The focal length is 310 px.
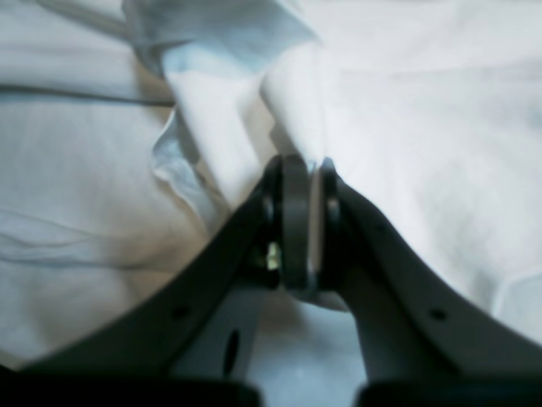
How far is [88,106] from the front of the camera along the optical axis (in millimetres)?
161

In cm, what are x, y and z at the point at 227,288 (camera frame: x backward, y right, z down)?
(-6.5, -0.9, 1.8)

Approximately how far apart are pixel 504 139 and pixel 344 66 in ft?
0.300

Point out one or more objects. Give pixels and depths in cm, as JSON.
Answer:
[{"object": "T-shirt", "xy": [454, 141], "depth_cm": 14.9}]

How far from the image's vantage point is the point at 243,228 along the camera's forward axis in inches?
3.35

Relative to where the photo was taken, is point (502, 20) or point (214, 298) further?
point (502, 20)

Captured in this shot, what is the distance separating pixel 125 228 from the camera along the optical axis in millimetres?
151

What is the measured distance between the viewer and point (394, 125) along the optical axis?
0.152 m

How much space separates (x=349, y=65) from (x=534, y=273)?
0.137 metres

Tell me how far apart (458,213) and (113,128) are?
0.172m

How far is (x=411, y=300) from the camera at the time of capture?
0.057 m

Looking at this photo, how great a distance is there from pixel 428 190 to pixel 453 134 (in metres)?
0.033

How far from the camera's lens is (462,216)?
14.1 centimetres

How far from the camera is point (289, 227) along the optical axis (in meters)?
0.095

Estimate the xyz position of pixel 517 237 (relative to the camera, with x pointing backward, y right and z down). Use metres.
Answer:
(-0.137, 0.120, 0.016)

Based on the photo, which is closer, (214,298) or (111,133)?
(214,298)

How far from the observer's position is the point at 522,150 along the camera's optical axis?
0.144 meters

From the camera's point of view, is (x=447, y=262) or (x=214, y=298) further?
(x=447, y=262)
